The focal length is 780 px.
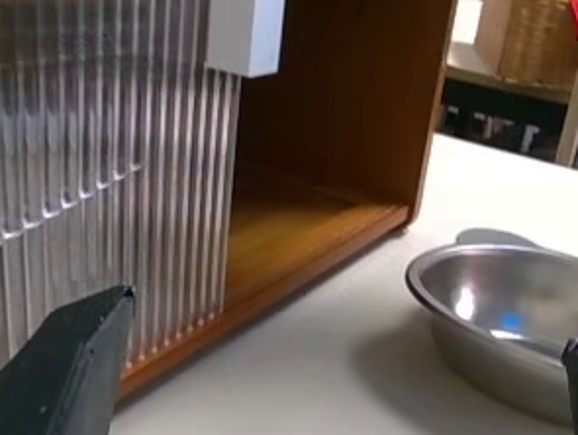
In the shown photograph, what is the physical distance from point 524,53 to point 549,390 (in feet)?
2.867

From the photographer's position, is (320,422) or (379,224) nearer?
(320,422)

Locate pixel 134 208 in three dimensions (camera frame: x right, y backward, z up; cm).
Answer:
(-5.6, -28.5, 0.3)

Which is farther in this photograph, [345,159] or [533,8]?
[533,8]

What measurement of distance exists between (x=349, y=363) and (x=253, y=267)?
0.073 meters

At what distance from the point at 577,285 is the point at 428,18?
184mm

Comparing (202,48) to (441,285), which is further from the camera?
(441,285)

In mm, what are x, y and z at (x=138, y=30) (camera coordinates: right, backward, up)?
(-50, -263, 62)

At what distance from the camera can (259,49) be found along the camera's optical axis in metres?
0.289

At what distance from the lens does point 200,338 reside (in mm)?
342

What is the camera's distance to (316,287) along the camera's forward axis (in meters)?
0.443

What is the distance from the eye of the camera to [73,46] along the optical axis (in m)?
0.243

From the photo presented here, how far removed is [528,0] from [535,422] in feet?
2.871

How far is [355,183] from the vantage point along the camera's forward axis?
53.2 cm

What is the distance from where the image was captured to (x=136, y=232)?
0.950ft

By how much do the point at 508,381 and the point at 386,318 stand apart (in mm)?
91

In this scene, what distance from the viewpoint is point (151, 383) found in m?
0.336

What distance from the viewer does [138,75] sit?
0.268 metres

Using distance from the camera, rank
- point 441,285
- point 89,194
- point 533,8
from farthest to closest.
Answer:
point 533,8 > point 441,285 > point 89,194

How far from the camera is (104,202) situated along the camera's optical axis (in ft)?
0.891

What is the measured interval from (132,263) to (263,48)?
0.307ft

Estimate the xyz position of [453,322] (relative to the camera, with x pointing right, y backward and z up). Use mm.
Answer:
(73, -341, -47)

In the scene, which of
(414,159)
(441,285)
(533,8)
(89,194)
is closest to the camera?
(89,194)
